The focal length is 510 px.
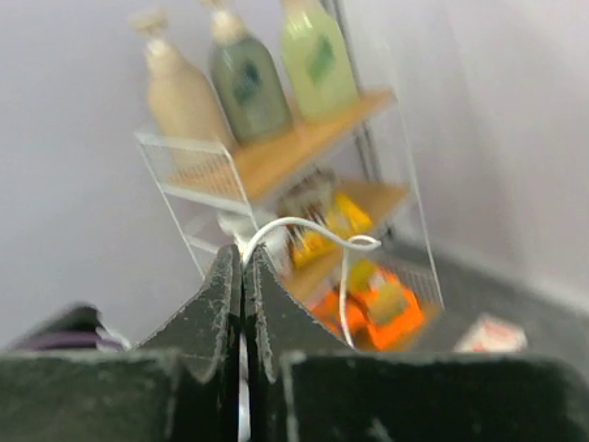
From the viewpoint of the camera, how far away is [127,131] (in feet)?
2.499

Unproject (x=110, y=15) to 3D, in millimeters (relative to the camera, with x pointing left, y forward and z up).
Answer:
(264, 698, 296)

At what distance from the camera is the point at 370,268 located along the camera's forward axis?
89.0 cm

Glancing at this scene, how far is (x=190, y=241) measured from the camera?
88.0 cm

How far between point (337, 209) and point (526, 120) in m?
0.306

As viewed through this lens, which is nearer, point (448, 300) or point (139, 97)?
point (139, 97)

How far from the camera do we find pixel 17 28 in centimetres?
62.9

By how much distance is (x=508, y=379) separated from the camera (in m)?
0.035

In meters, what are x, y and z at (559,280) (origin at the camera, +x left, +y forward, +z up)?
(-0.435, 0.883, -0.097)

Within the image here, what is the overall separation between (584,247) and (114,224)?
28.56 inches

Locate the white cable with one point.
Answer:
[318, 225]

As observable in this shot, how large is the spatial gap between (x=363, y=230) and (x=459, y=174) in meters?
0.290

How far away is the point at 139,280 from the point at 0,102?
356 millimetres

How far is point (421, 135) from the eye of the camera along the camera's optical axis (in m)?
0.952

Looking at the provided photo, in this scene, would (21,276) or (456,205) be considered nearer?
(21,276)

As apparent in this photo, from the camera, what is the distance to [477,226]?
3.174 ft

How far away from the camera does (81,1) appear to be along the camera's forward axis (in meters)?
0.669

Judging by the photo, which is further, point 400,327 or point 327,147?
point 400,327
